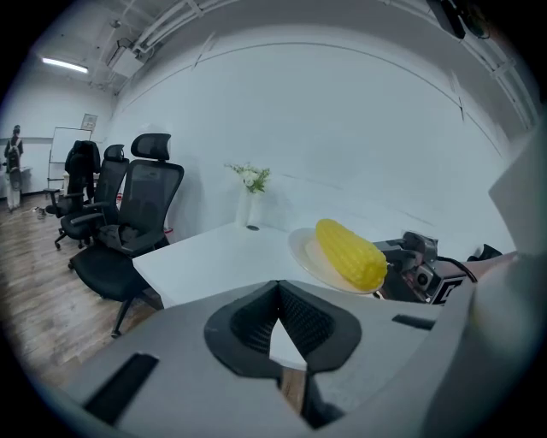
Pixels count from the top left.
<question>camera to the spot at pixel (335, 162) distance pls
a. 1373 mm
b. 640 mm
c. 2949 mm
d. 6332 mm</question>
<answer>b</answer>
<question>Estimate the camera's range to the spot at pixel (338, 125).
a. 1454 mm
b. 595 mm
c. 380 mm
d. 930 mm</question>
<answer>b</answer>
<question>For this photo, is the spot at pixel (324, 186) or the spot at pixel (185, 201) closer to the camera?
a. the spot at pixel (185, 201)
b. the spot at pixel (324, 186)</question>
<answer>b</answer>
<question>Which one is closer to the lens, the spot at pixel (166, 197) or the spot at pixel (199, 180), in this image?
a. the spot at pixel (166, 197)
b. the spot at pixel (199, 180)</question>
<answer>a</answer>
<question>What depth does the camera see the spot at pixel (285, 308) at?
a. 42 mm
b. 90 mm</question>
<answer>b</answer>
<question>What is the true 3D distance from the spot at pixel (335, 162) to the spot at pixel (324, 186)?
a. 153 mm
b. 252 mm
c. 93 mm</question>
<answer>a</answer>
